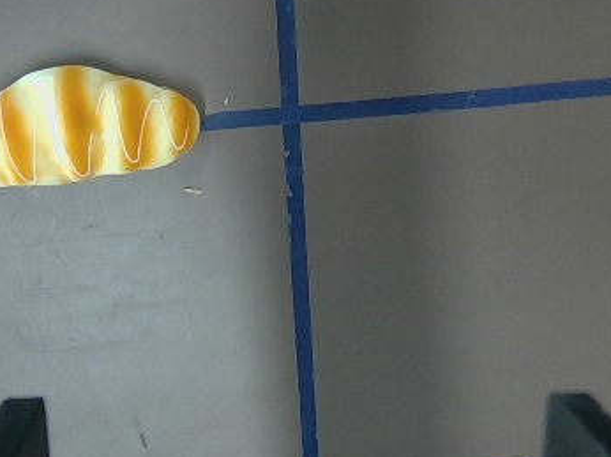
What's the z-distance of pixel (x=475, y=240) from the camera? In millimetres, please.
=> Roughly 490 mm from the viewpoint.
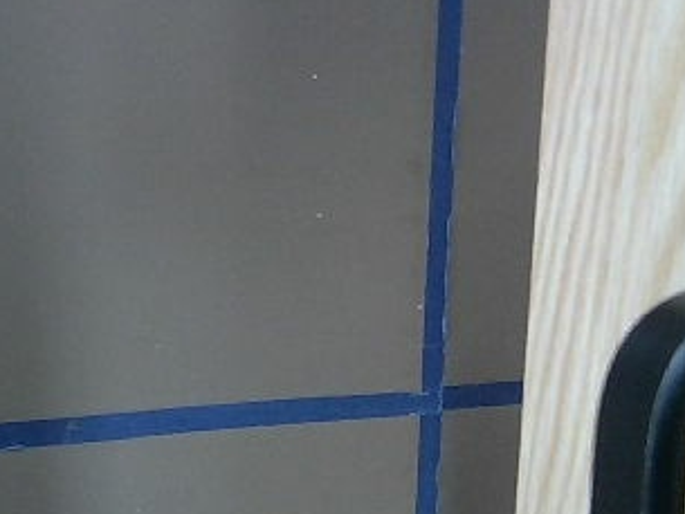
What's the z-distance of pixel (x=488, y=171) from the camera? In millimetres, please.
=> Roughly 404 mm from the viewpoint.
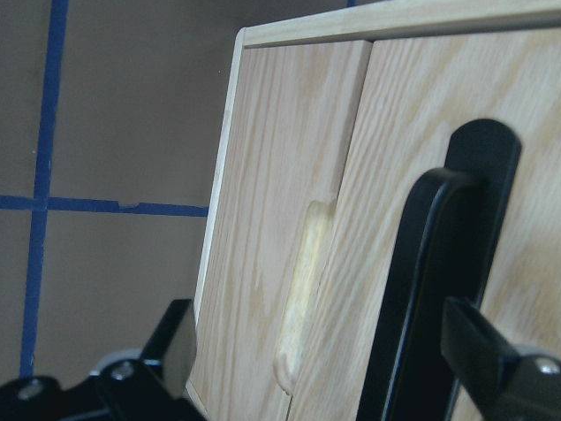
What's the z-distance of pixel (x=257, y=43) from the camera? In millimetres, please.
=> Roughly 312 mm from the viewpoint.
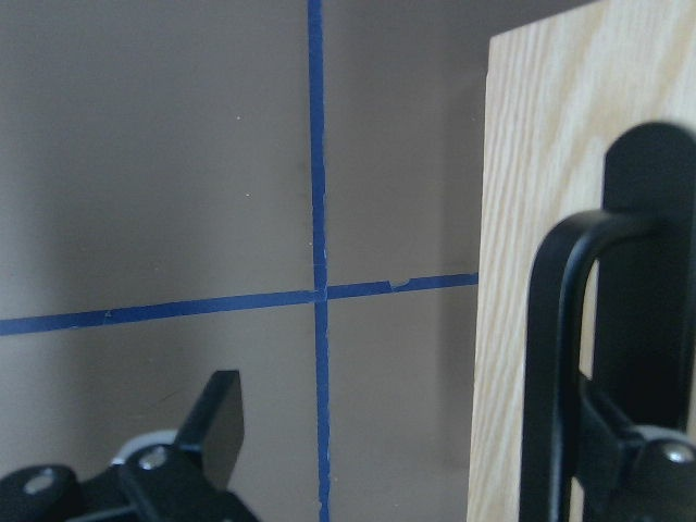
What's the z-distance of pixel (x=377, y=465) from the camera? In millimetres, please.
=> Roughly 414 mm from the viewpoint.
